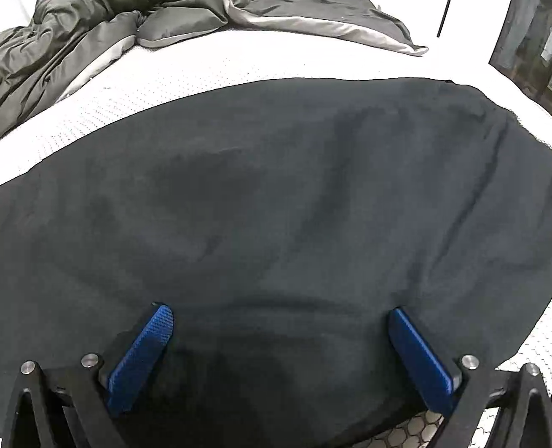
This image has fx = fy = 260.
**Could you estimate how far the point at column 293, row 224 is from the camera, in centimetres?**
It's roughly 14.8 cm from the lens.

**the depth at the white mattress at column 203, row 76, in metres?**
It's roughly 0.330 m from the lens.

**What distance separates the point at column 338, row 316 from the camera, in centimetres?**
11.5 cm from the camera.

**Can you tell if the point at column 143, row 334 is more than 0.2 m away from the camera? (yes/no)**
No

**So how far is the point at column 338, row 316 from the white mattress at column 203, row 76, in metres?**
Just about 0.369 m.

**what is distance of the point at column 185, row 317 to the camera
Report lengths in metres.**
The point at column 185, row 317 sits about 0.117 m away.

